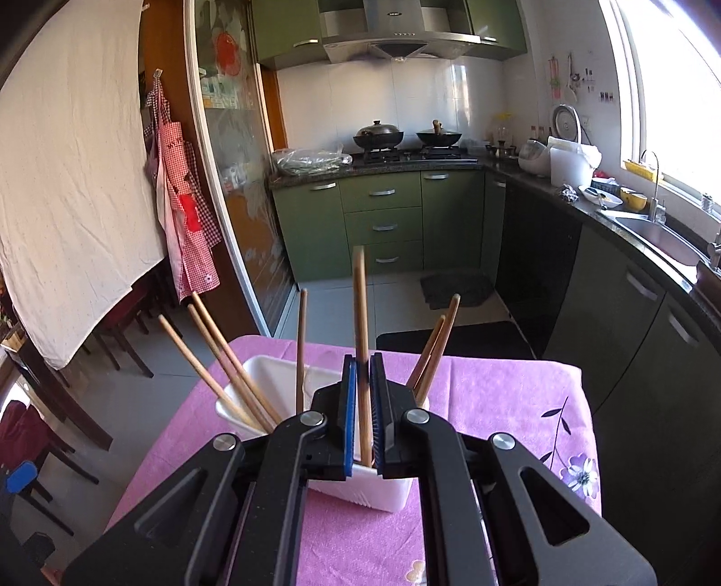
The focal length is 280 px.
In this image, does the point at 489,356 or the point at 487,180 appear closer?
the point at 489,356

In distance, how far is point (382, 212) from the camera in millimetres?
1578

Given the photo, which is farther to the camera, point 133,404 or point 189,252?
point 133,404

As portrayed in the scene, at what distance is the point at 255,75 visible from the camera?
122.4 centimetres

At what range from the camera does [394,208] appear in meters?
1.561

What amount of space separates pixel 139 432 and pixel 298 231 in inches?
60.54

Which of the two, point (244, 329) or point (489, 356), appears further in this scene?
point (244, 329)

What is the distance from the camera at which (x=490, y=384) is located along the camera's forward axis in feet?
1.082

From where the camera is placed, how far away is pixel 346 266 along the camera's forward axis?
181.4cm

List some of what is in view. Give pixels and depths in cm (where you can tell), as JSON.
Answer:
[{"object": "chopstick", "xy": [361, 307]}, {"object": "holder", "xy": [257, 374], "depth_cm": 20.9}, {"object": "sink", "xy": [654, 239]}]

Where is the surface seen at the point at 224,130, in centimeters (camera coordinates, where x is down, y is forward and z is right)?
(-76.8, 99.7, -61.2)

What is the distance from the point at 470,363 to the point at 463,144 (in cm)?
194.9

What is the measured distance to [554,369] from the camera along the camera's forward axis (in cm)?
32.1

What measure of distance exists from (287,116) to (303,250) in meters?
1.032

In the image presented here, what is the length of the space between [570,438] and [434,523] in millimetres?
333

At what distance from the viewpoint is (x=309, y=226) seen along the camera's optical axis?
5.381 feet

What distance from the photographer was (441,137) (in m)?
1.441

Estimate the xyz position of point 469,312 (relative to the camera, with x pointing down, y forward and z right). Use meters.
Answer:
(0.087, 1.515, 0.645)
